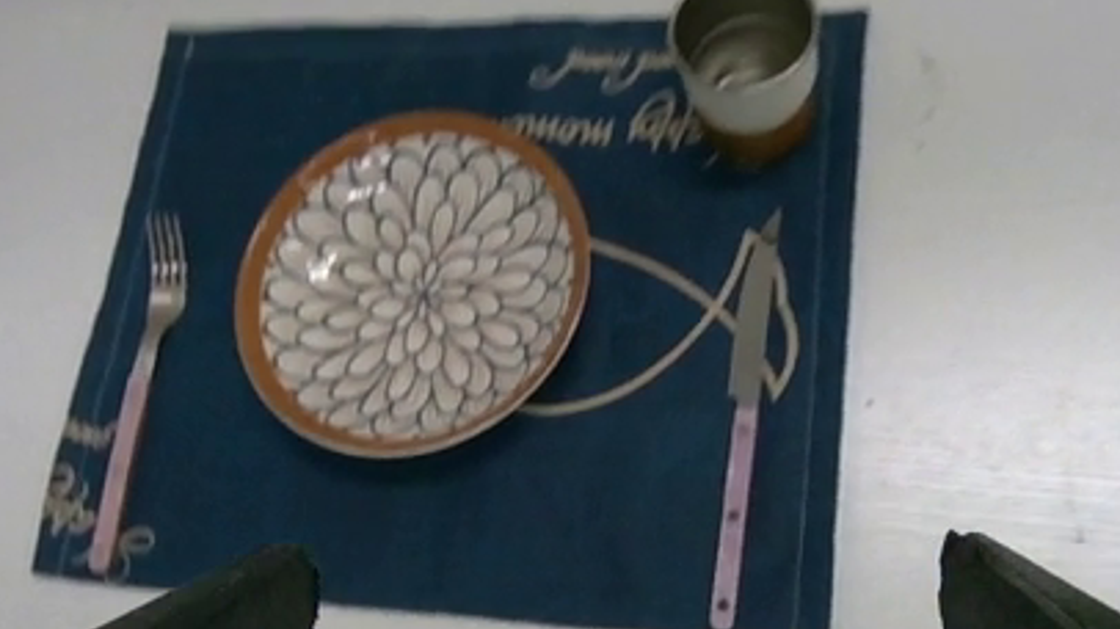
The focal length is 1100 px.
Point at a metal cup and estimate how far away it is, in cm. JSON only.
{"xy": [746, 26], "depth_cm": 60.0}
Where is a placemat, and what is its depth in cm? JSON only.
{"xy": [575, 514], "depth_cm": 57.9}
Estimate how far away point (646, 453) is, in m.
0.582
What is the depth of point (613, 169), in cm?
63.6
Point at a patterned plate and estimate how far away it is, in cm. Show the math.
Position in the image: (415, 274)
Edge pixels: (280, 417), (545, 152)
Apparent size = sqrt((545 - 280)^2 + (417 - 152)^2) = 375 px
True size: about 20.6 cm
Distance from the camera = focal length * true size / apparent size = 1100 * 20.6 / 375 = 60.4 cm
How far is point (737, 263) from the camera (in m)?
0.605
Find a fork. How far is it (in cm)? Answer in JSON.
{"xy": [169, 271], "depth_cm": 66.9}
